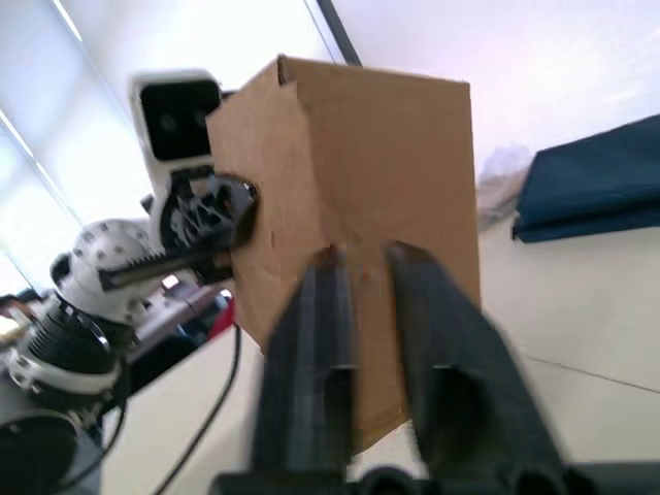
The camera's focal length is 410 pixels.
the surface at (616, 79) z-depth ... 0.60 meters
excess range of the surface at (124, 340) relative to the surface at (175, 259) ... 0.10 meters
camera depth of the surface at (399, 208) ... 0.12 meters
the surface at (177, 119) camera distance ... 0.20 meters
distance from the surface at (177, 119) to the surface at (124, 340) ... 0.16 meters
